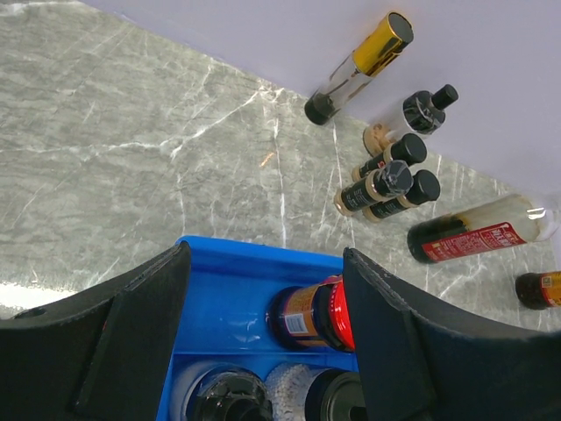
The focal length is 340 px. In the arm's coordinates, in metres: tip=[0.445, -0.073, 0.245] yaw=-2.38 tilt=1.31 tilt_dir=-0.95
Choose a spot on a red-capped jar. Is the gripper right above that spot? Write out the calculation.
Red-capped jar: pixel (308, 316)
Going straight down, the gripper lands at: (166, 309)
Error right in the picture ≈ 0.104 m
Error up in the picture ≈ -0.008 m
Picture right, in the arm's axes = (cos(yaw), sin(yaw)) = (cos(-2.38), sin(-2.38)) = (-0.724, -0.690)
Picture up, in the arm's axes = (-sin(yaw), cos(yaw)) = (0.690, -0.724)
Move = error right × picture right + error up × picture up = 0.104 × (-0.724, -0.690) + (-0.008) × (0.690, -0.724) = (-0.081, -0.066) m
New position = tip + move = (0.445, -0.073) + (-0.081, -0.066) = (0.364, -0.139) m
Distance to move = √((-0.081)² + (-0.066)²) = 0.104 m
Lined up (within 0.02 m)? 0.104 ≥ 0.02, so no
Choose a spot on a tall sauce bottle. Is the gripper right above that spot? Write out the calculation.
Tall sauce bottle: pixel (514, 219)
Going straight down, the gripper lands at: (166, 309)
Error right in the picture ≈ 0.340 m
Error up in the picture ≈ 0.104 m
Picture right, in the arm's axes = (cos(yaw), sin(yaw)) = (cos(-2.38), sin(-2.38)) = (-0.724, -0.690)
Picture up, in the arm's axes = (-sin(yaw), cos(yaw)) = (0.690, -0.724)
Move = error right × picture right + error up × picture up = 0.340 × (-0.724, -0.690) + 0.104 × (0.690, -0.724) = (-0.174, -0.310) m
New position = tip + move = (0.445, -0.073) + (-0.174, -0.310) = (0.271, -0.383) m
Distance to move = √((-0.174)² + (-0.310)²) = 0.355 m
Lined up (within 0.02 m)? 0.355 ≥ 0.02, so no
